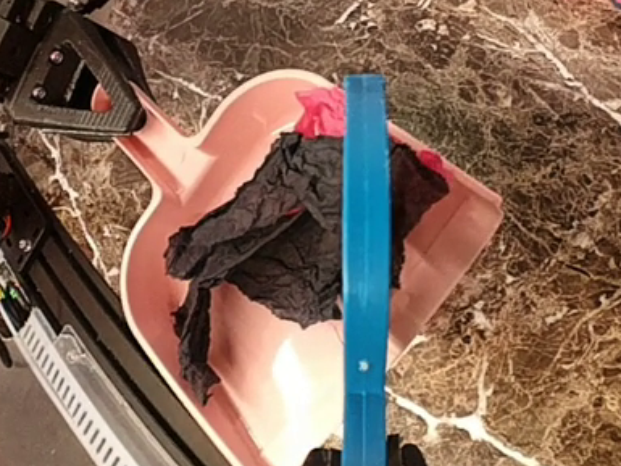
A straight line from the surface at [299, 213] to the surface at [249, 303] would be 4.8 cm long.
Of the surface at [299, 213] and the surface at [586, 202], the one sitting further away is the surface at [586, 202].
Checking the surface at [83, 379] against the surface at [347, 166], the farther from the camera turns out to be the surface at [83, 379].
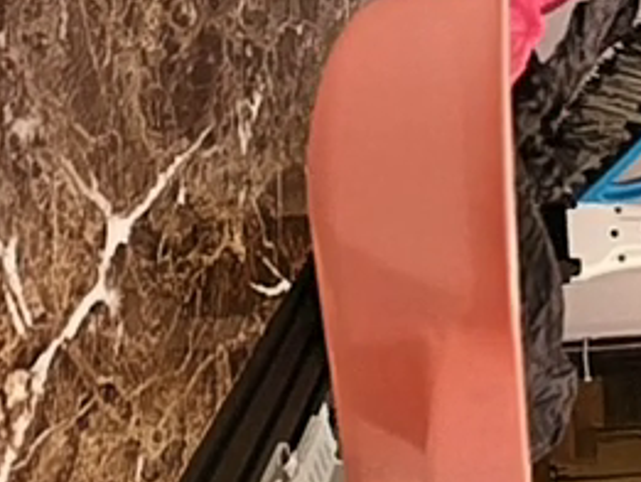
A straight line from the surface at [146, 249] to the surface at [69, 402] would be 8.0 cm long.
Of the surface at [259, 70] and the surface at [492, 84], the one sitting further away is the surface at [259, 70].
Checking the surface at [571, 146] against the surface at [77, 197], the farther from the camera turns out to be the surface at [77, 197].
